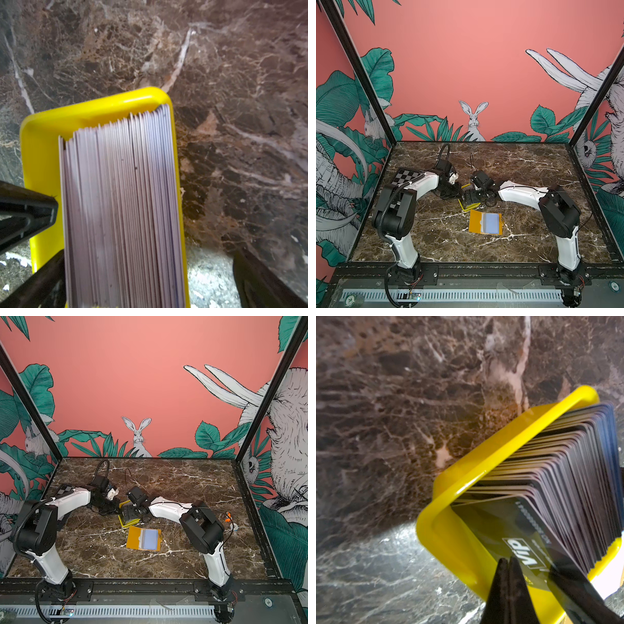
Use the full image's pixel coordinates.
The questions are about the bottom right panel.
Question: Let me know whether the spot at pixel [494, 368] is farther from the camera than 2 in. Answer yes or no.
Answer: Yes.

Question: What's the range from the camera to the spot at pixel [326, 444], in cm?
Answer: 8.9 cm.

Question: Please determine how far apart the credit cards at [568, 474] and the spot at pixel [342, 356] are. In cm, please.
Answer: 10.1 cm.

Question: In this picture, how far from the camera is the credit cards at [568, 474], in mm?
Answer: 73 mm.

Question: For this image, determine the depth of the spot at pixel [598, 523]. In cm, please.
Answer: 9.0 cm.

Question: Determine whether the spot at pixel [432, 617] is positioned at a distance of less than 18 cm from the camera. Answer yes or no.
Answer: Yes.

